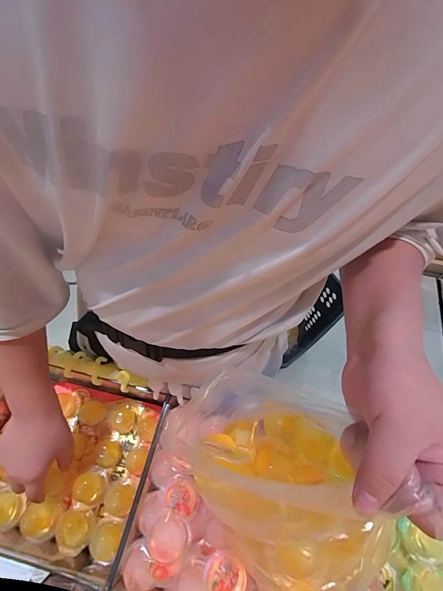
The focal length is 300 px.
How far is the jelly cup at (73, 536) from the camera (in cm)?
44.7
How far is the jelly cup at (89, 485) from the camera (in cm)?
47.4
